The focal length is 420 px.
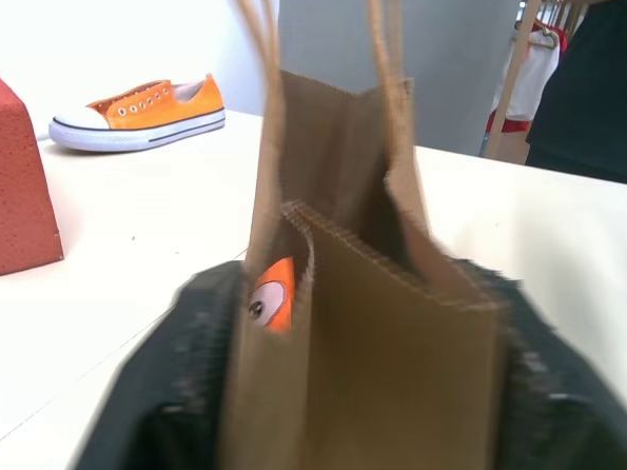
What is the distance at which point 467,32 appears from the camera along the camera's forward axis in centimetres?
88.3

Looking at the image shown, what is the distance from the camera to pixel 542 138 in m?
0.873

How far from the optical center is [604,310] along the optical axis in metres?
0.301

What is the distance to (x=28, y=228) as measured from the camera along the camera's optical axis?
0.273 metres

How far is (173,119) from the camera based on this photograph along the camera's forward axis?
56.7 centimetres

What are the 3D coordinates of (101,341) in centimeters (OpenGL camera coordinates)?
(-12.5, -6.3, -24.0)

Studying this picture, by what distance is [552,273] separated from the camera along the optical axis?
339 millimetres

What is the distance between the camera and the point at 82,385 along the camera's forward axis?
0.209 meters

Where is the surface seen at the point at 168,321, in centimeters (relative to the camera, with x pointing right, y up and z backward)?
(-2.4, -1.4, -6.8)

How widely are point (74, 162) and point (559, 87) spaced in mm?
895

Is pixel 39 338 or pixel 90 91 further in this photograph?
pixel 90 91

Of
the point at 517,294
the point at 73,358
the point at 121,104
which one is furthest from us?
the point at 121,104

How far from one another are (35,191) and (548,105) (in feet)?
3.046

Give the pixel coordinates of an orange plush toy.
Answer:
(272,299)

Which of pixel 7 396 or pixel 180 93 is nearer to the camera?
pixel 7 396

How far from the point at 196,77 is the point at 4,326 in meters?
0.594

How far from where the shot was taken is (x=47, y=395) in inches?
7.98

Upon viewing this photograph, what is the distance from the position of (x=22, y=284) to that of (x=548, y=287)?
1.256 ft
